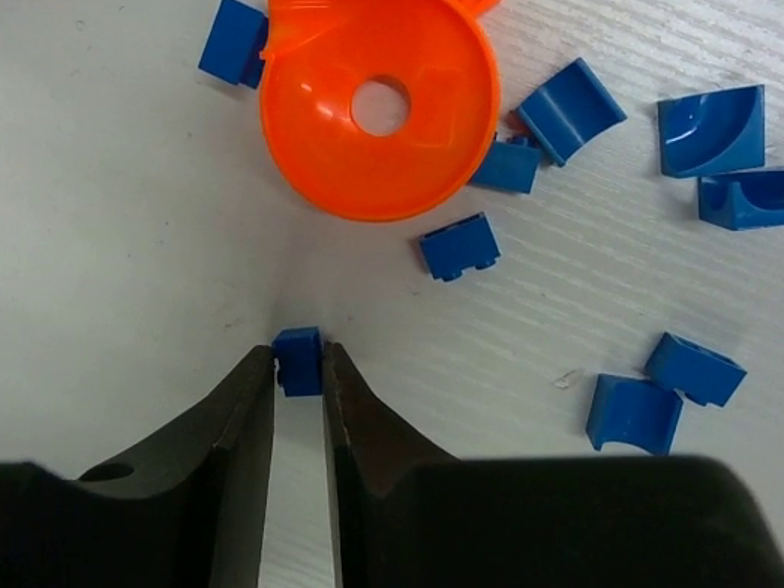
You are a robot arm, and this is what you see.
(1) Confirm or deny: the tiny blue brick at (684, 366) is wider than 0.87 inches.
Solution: Nope.
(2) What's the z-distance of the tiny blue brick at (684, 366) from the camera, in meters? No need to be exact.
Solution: From where the picture was taken, the tiny blue brick at (684, 366) is about 0.13 meters away.
